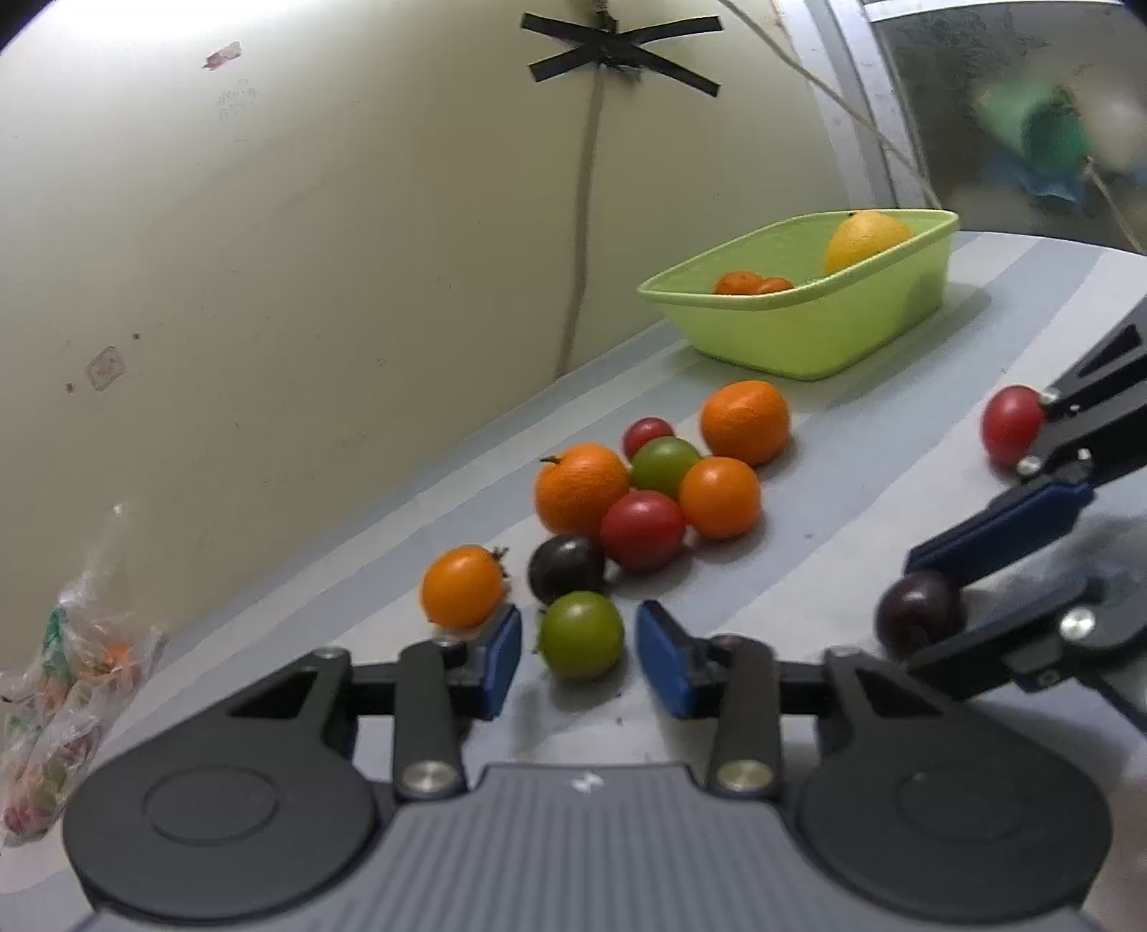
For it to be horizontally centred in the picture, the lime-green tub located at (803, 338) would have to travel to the left.
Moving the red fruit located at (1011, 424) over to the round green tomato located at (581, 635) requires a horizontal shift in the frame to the left.
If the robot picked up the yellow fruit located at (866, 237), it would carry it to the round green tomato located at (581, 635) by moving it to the left in the frame.
